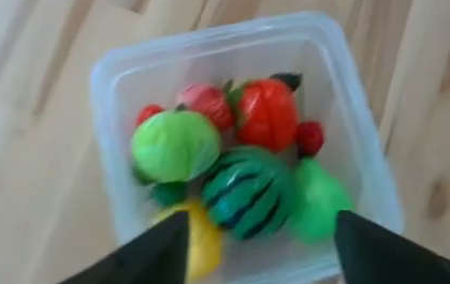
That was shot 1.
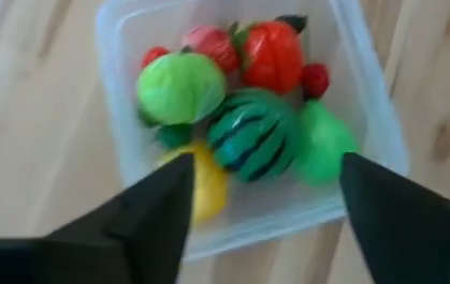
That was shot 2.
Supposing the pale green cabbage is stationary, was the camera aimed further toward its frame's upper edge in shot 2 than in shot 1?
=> No
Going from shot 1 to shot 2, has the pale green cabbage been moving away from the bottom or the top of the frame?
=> The bottom
